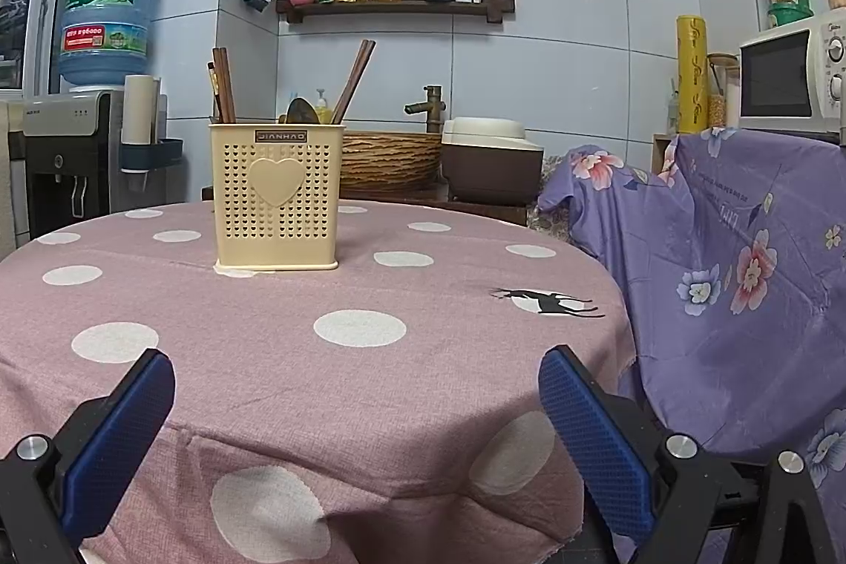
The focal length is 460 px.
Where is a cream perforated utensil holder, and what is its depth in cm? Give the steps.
Pixel: (274, 172)
Edge pixels: (214, 197), (338, 197)
Apparent size = 338 - 214 = 124 px
Actual size ≈ 12.9 cm
Distance from the camera = focal length * actual size / apparent size = 460 * 12.9 / 124 = 47.9 cm
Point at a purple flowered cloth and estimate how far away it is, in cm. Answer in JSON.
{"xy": [740, 339], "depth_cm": 58.3}
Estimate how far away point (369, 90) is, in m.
1.445
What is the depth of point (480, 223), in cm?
76.7
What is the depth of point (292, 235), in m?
0.481
